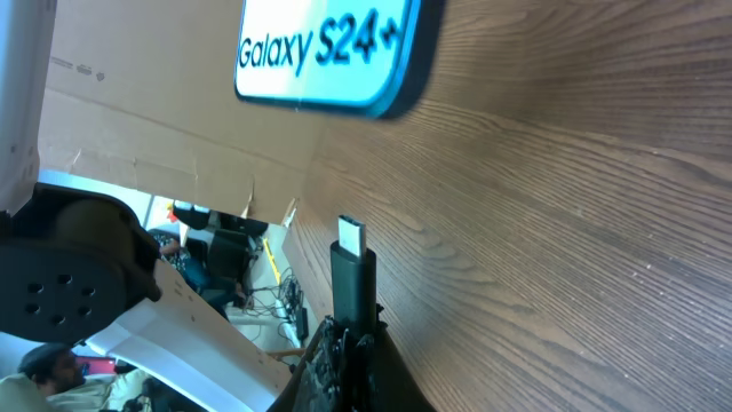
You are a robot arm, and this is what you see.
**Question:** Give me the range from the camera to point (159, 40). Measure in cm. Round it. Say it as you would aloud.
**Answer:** sixty-eight centimetres

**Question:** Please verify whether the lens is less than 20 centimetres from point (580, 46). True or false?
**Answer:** false

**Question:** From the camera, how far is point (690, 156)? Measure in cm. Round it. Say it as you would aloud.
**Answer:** twenty-six centimetres

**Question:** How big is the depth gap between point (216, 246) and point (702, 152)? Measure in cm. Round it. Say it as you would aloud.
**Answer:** three hundred eleven centimetres

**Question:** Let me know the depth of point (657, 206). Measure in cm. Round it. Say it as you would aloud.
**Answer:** twenty-seven centimetres

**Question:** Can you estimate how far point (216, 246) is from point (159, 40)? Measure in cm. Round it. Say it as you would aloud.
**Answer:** two hundred ninety-three centimetres

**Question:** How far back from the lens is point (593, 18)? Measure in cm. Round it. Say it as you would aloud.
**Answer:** thirty-five centimetres

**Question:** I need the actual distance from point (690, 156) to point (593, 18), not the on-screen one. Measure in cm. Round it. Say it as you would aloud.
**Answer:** seventeen centimetres

